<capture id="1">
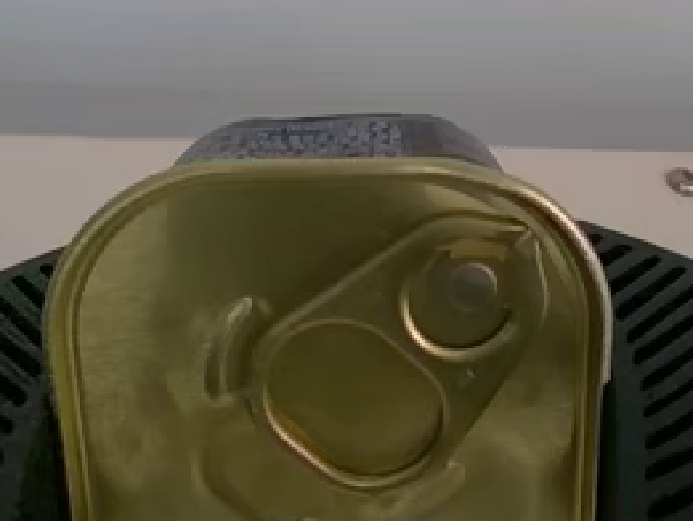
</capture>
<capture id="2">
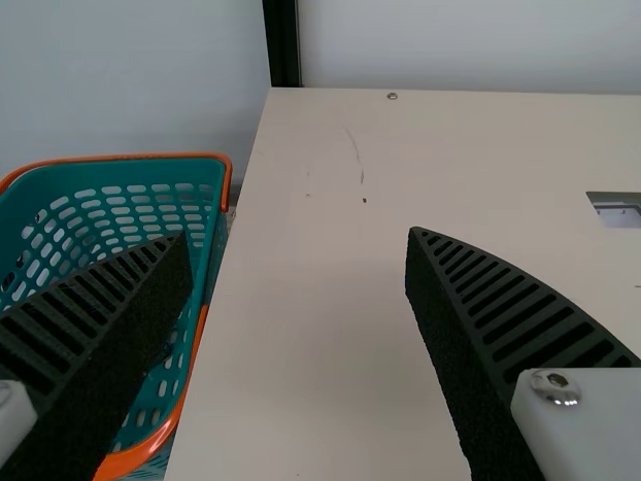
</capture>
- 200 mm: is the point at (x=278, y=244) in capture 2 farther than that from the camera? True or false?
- True.
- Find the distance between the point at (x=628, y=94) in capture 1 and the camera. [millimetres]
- The point at (x=628, y=94) in capture 1 appears at a camera distance of 451 mm.
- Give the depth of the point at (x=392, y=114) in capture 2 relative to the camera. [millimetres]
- The point at (x=392, y=114) in capture 2 lies at roughly 508 mm from the camera.
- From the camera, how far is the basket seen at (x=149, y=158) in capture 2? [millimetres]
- The distance from the camera to the basket seen at (x=149, y=158) in capture 2 comes out to 540 mm.
